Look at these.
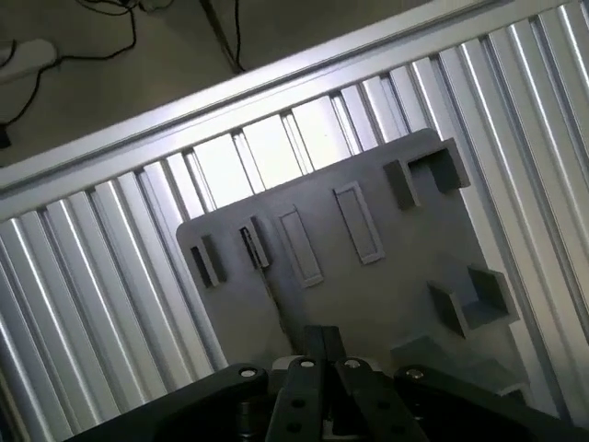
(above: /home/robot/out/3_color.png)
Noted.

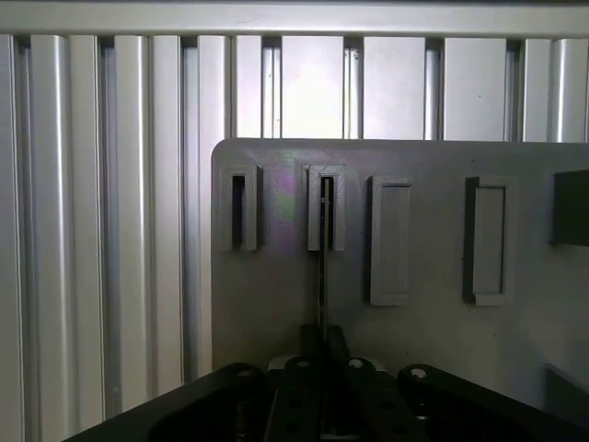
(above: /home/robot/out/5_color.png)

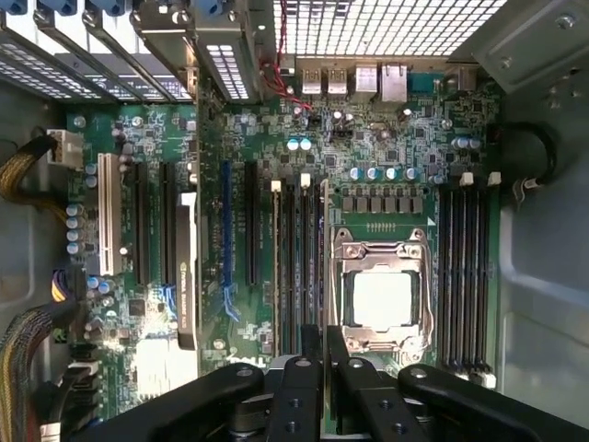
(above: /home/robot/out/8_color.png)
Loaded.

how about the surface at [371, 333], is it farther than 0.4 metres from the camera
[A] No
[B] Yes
[A] No

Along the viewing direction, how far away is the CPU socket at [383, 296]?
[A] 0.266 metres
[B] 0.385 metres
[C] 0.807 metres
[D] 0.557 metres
[A] 0.266 metres

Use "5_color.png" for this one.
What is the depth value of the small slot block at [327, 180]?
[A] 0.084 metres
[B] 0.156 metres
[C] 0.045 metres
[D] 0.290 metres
[B] 0.156 metres

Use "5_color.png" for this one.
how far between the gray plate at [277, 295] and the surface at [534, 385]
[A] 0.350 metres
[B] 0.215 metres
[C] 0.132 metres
[C] 0.132 metres

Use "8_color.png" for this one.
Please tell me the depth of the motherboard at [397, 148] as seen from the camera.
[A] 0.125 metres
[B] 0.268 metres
[B] 0.268 metres

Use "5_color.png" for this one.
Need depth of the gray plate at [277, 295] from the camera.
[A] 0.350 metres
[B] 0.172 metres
[B] 0.172 metres

